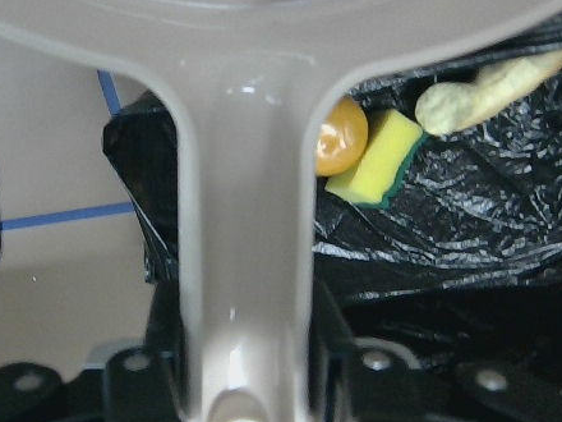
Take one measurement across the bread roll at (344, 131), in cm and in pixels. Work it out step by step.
Real size ≈ 5.3 cm
Opposite edges: (334, 176), (352, 100)
Size in the image = √((352 - 334)² + (176 - 100)²) = 78 px
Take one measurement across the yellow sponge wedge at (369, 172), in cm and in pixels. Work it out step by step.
Real size ≈ 7.0 cm
Opposite edges: (350, 202), (405, 118)
Size in the image = √((405 - 350)² + (202 - 118)²) = 100 px
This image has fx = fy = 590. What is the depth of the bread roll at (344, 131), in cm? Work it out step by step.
Distance = focal length · real size / size in the image = 590 · 5.3 / 78 = 40.1 cm
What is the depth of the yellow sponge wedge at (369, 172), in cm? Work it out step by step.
Distance = focal length · real size / size in the image = 590 · 7.0 / 100 = 41.3 cm
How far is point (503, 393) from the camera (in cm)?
9.7
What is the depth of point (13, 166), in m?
0.46
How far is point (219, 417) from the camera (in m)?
0.14
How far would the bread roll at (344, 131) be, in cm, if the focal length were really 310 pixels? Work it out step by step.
Distance = focal length · real size / size in the image = 310 · 5.3 / 78 = 21.1 cm
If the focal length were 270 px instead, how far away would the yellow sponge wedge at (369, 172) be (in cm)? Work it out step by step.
Distance = focal length · real size / size in the image = 270 · 7.0 / 100 = 18.9 cm
